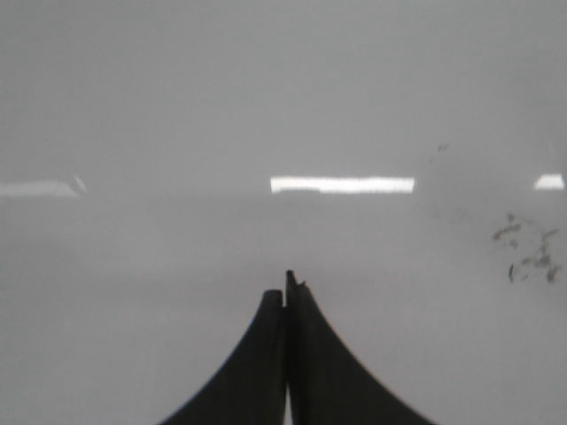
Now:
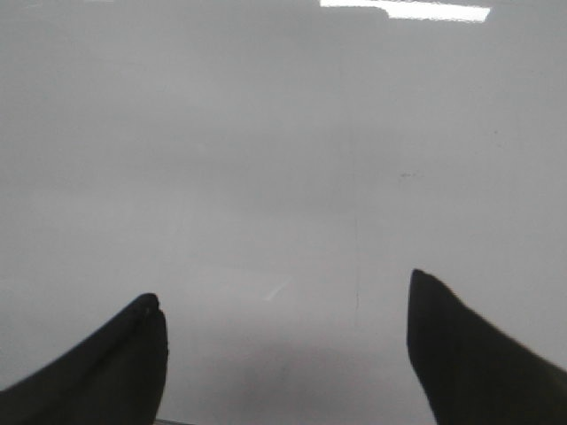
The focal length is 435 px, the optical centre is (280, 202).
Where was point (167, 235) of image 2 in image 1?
[134, 397]
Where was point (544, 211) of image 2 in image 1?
[422, 344]
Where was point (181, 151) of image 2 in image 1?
[148, 322]
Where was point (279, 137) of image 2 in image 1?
[223, 304]
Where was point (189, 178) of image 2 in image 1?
[153, 344]
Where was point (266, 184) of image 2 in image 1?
[215, 342]
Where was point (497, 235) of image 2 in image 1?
[394, 367]
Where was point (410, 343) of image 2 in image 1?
on the gripper
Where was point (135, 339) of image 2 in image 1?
on the gripper
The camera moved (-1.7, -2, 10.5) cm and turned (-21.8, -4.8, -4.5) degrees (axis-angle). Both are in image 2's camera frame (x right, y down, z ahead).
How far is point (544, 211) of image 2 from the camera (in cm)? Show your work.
Match in image 1: (422, 344)
Lens distortion: small
Corrected for the turn = (422, 344) rotated by (21.8, 4.8, 4.5) degrees = (450, 187)
Disparity in x = 450 - 544 = -94 px
Pixels from centre = 450 - 280 = 170 px
Depth = (focal length × move right - pixels from centre × move ahead) / disparity = (435 × (-1.7) - 170 × 10.5) / (-94) = (-739.5 - 1785) / (-94) = -2524.5 / (-94) = 26.9 cm
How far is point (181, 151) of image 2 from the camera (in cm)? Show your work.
Match in image 1: (148, 322)
Lens distortion: small
Corrected for the turn = (148, 322) rotated by (21.8, 4.8, 4.5) degrees = (188, 144)
Disparity in x = 188 - 181 = 7 px, too small to triangulate
Estimated depth ≈ 29.2 cm
